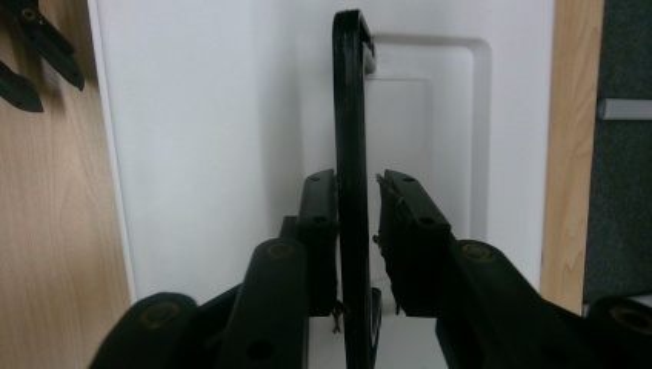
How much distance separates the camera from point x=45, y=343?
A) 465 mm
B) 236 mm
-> B
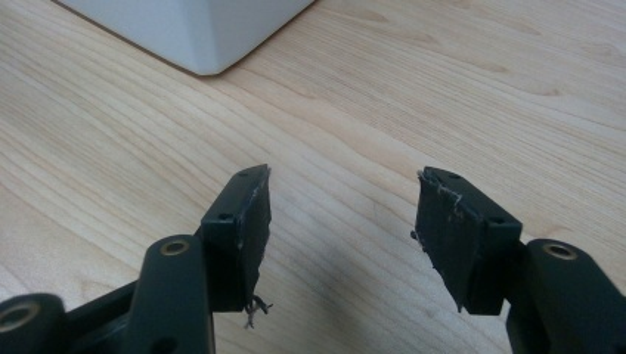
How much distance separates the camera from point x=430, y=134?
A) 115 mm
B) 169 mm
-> B
